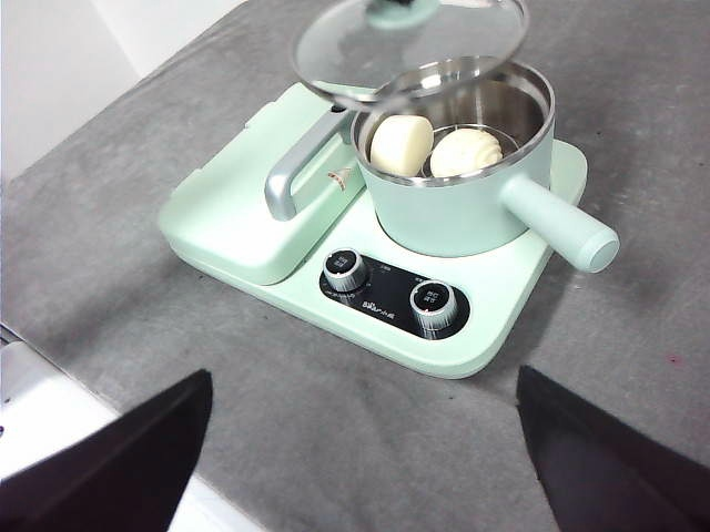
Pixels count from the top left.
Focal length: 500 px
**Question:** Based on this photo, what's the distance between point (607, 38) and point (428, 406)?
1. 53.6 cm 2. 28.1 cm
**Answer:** 1. 53.6 cm

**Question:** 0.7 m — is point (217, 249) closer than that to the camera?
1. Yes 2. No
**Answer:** 1. Yes

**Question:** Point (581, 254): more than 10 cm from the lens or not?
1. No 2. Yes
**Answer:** 2. Yes

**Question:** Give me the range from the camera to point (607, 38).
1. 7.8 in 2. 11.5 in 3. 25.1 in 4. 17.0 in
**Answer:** 3. 25.1 in

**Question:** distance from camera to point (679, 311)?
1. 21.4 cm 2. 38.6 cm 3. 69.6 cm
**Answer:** 2. 38.6 cm

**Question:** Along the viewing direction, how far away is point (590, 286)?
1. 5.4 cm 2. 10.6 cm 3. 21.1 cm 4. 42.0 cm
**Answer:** 4. 42.0 cm

